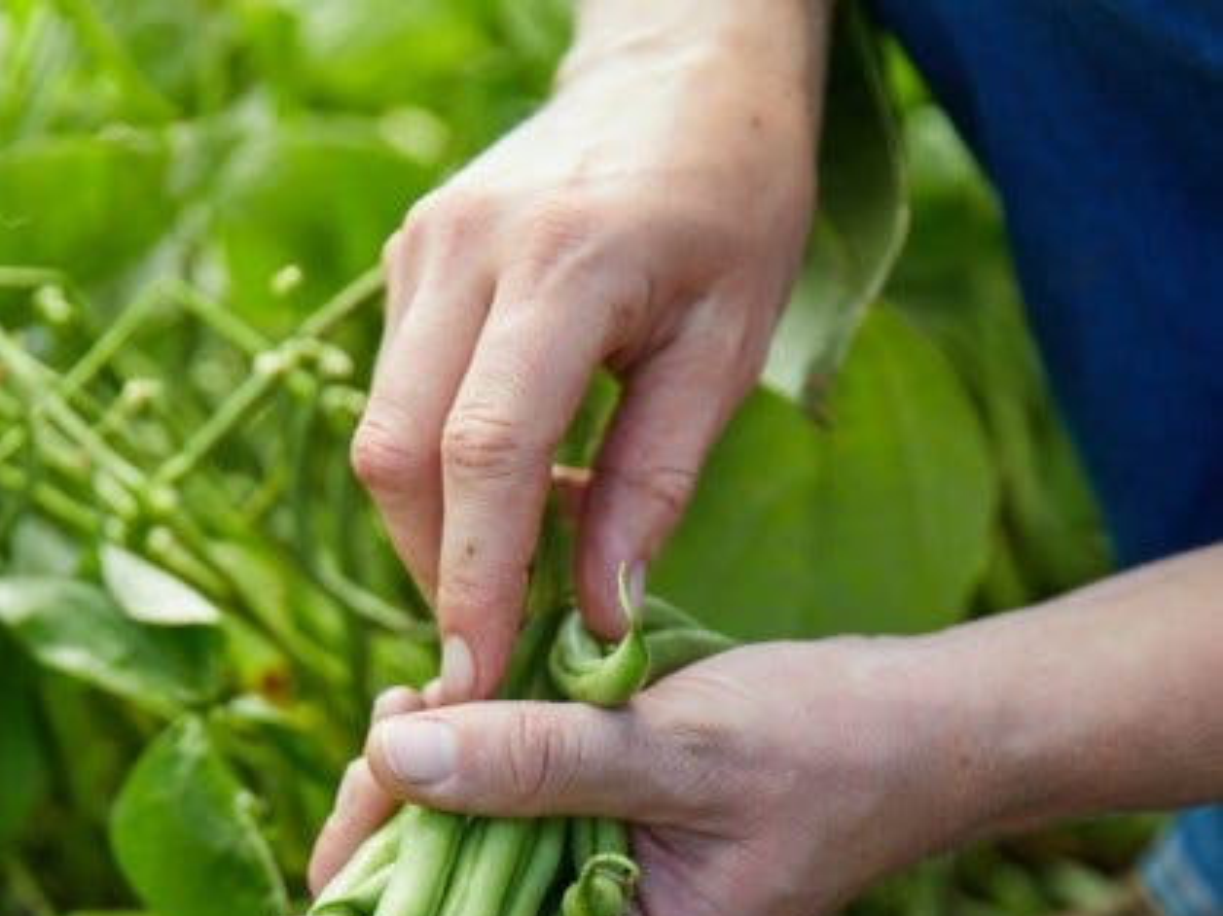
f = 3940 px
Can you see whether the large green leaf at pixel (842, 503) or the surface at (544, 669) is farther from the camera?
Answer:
The large green leaf at pixel (842, 503)
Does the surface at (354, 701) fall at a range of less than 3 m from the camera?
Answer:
Yep
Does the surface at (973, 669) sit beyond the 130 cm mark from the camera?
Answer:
Nope
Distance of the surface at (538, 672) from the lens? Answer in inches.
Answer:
39.8 in
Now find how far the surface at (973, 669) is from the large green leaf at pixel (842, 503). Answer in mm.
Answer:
272 mm
